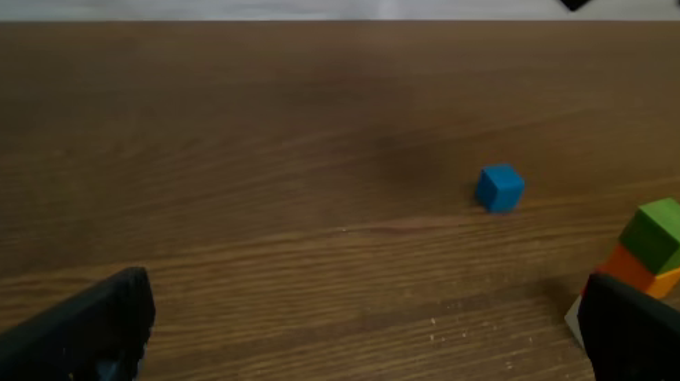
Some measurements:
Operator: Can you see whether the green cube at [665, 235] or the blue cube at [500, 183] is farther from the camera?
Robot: Depth comparison of the green cube at [665, 235] and the blue cube at [500, 183]: the farther is the blue cube.
